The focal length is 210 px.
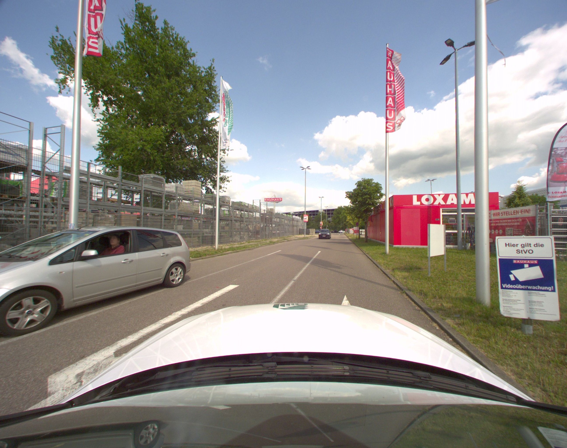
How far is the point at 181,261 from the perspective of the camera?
5.93m

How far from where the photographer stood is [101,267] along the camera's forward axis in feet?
12.9

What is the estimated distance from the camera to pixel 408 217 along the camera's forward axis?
14468 mm

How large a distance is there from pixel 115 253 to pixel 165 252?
3.21ft

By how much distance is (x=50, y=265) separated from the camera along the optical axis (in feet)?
11.0

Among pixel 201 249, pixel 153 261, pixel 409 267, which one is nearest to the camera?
pixel 153 261

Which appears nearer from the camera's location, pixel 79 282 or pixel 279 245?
pixel 79 282

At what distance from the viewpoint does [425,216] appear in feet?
46.6

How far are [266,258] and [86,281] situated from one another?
8.05 meters

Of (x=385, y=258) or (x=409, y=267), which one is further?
(x=385, y=258)

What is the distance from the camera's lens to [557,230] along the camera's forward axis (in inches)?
329

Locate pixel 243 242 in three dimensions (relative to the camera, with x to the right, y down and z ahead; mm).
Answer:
(-4684, 2096, 22658)

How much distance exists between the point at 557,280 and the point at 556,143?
596cm

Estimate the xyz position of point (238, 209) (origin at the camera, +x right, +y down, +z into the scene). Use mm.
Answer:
(-5087, -1429, 22255)

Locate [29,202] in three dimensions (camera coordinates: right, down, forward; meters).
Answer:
(-8.72, -0.68, 7.18)

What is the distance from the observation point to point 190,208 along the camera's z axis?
51.9 ft

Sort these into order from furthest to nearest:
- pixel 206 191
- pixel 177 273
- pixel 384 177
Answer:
1. pixel 206 191
2. pixel 384 177
3. pixel 177 273

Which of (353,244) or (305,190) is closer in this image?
(353,244)

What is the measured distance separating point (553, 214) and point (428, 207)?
5.94 meters

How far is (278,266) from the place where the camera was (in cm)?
895

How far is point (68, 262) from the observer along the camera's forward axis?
142 inches

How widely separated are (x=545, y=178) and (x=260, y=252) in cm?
1386

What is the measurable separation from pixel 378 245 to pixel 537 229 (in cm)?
792
